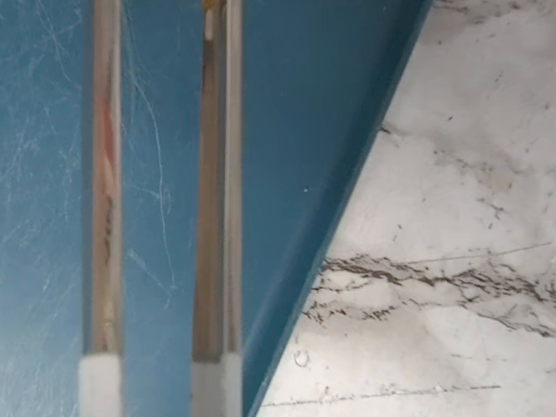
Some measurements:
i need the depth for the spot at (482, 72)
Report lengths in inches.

about 8.8 inches

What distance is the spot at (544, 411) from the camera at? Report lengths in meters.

about 0.244 meters

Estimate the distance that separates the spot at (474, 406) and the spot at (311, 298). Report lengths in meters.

about 0.075 meters

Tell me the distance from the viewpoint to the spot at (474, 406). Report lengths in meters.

about 0.238 meters

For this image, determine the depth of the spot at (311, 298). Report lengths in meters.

about 0.221 meters

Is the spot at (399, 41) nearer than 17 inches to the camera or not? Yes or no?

yes

